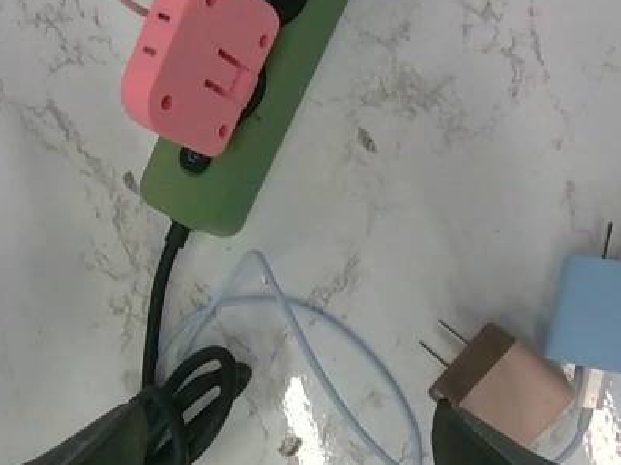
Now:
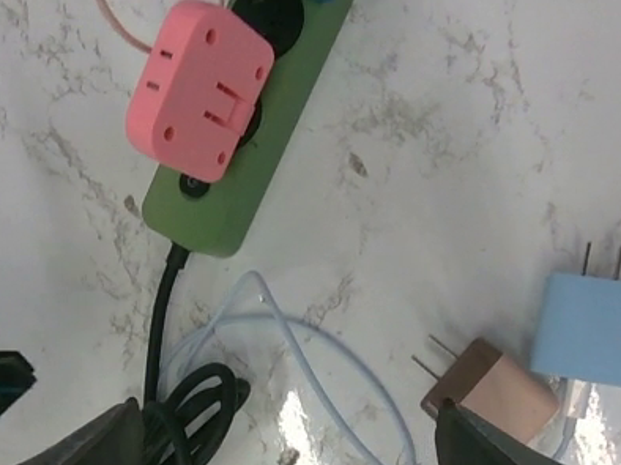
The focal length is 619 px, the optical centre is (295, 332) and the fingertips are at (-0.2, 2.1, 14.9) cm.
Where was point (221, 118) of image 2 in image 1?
[222, 88]
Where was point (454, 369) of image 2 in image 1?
[464, 356]
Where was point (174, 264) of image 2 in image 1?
[173, 242]
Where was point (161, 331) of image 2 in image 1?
[160, 313]
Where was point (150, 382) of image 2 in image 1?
[148, 365]
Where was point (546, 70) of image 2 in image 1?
[568, 39]
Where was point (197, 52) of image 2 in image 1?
[197, 15]
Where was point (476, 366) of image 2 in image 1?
[488, 353]
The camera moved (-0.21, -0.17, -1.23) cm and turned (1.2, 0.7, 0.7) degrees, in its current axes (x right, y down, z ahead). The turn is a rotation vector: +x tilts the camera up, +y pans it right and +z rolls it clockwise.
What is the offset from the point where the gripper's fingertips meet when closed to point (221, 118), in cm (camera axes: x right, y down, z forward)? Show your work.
Match in image 1: (222, 88)
Lens distortion: small
Corrected for the turn = (222, 88) rotated by (-1.2, -0.7, -0.7) degrees = (212, 103)
Disparity in y = 103 − 118 = -15 px
Pixels from centre = 103 − 332 = -229 px
Depth = (focal length × move down − pixels from centre × move ahead) ÷ disparity = (619 × (-0.17) − (-229) × (-1.23)) ÷ (-15) = (-105.23 − 281.67) ÷ (-15) = -386.9 ÷ (-15) = 25.8 cm
Right of the camera = (x − centre x) × depth ÷ focal length = (221 − 295) × 25.8 ÷ 619 = -3.1 cm
Down from the camera = (y − centre y) × depth ÷ focal length = (118 − 332) × 25.8 ÷ 619 = -8.9 cm
From the fingertips = (right, down, depth) − fingertips = (-3.1, -8.9, 25.8) − (-0.2, 2.1, 14.9) = (-2.9, -11.0, 10.9) cm
Would the fingertips close on that exact spot? no
